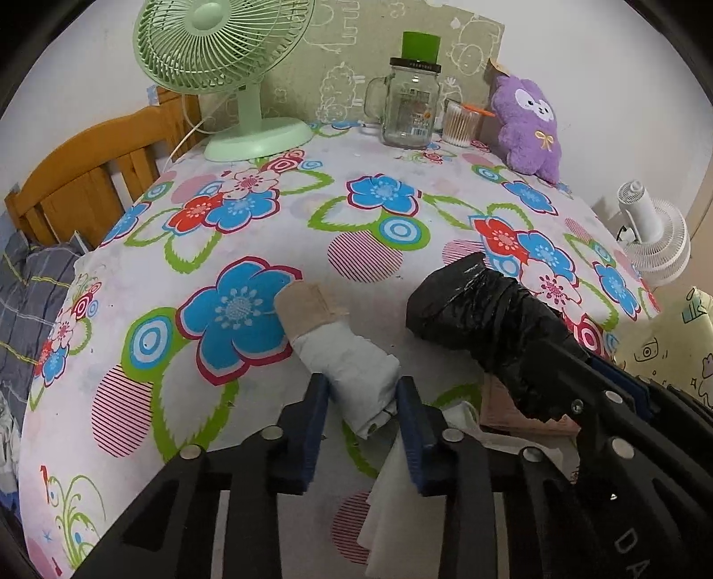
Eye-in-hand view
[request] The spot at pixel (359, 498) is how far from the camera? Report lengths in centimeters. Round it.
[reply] 10 centimeters
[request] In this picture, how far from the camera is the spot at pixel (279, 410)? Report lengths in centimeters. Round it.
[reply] 13 centimeters
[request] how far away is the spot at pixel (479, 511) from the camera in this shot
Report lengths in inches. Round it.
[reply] 2 inches
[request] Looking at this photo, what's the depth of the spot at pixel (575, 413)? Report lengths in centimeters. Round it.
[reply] 6 centimeters
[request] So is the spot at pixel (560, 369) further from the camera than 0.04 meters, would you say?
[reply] yes
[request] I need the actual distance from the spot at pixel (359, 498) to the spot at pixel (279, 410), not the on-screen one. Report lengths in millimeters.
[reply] 57 millimeters
